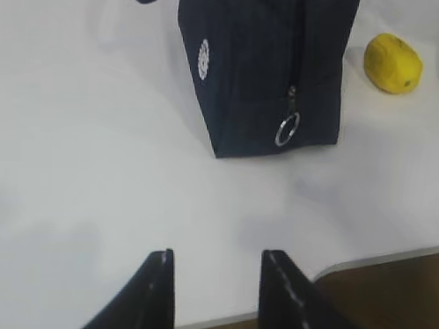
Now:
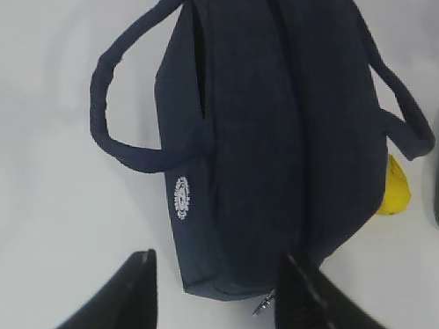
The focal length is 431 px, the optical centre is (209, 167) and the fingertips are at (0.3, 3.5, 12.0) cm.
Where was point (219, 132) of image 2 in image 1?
out of view
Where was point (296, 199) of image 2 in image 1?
out of view
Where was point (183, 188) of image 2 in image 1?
[204, 51]
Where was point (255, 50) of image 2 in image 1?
out of view
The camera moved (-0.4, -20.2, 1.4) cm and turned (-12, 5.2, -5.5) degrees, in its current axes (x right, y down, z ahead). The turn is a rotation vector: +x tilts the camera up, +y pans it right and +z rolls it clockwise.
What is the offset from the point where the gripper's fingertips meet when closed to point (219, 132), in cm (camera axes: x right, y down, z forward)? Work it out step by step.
Match in image 1: out of view, so can't triangulate
Depth by eye ≈ 23.5 cm
Right of the camera = (x − centre x) × depth / focal length = (219 − 209) × 23.5 / 431 = 0.5 cm
Down from the camera = (y − centre y) × depth / focal length = (132 − 167) × 23.5 / 431 = -1.9 cm
From the fingertips = (right, down, depth) − fingertips = (0.5, -1.9, 23.5) − (0.3, 3.5, 12.0) = (0.2, -5.4, 11.5) cm
Would the fingertips close on that exact spot? no
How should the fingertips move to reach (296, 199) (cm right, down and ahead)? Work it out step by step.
Match in image 1: out of view, so can't triangulate
Depth by eye ≈ 23.6 cm
Right of the camera = (x − centre x) × depth / focal length = (296 − 209) × 23.6 / 431 = 4.8 cm
Down from the camera = (y − centre y) × depth / focal length = (199 − 167) × 23.6 / 431 = 1.8 cm
From the fingertips = (right, down, depth) − fingertips = (4.8, 1.8, 23.6) − (0.3, 3.5, 12.0) = (4.5, -1.7, 11.6) cm
Would the fingertips close on that exact spot? no
